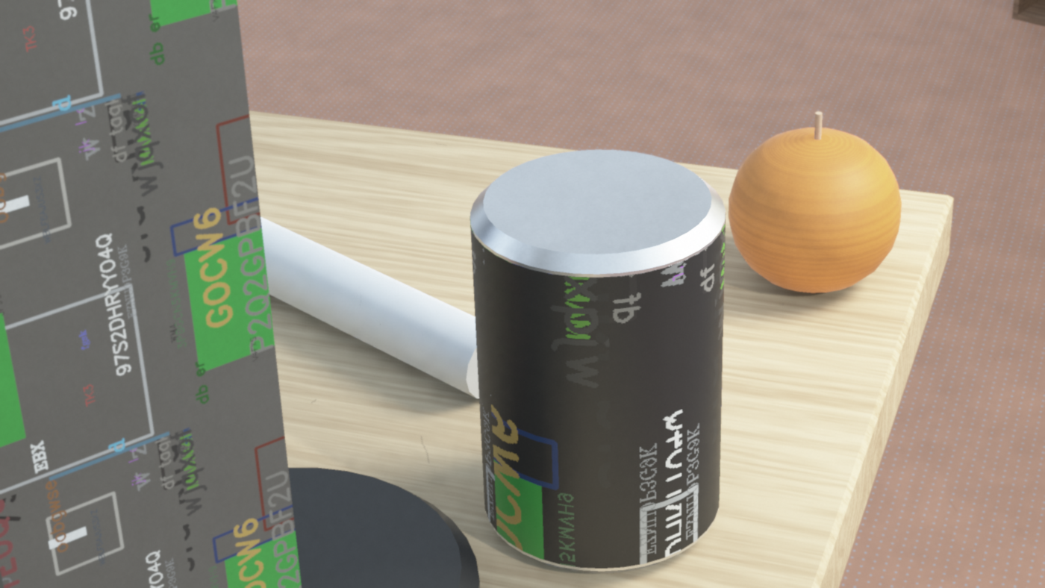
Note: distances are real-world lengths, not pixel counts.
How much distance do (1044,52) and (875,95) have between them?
9.87 inches

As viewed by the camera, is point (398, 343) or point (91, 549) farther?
point (398, 343)

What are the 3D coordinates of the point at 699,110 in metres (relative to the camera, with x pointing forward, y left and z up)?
(2.328, -0.207, 0.214)

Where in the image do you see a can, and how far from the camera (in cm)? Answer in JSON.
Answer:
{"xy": [599, 357], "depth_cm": 55.8}

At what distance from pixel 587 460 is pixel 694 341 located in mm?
47

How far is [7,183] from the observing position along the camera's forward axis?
29.8 centimetres

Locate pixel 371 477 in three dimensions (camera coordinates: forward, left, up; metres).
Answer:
(0.617, 0.047, -0.057)

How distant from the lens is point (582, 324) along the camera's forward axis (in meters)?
0.55

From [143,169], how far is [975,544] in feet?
4.49

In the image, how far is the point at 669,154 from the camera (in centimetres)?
222.9

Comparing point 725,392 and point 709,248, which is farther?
point 725,392

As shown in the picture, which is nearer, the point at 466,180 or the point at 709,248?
the point at 709,248

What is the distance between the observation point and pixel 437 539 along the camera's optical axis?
0.59 m

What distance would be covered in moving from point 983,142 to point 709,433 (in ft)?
5.62

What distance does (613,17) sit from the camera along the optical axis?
2.59 metres

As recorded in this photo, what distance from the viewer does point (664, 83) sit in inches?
94.43

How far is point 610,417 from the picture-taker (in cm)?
56.8

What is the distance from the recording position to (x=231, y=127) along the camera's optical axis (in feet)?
1.04
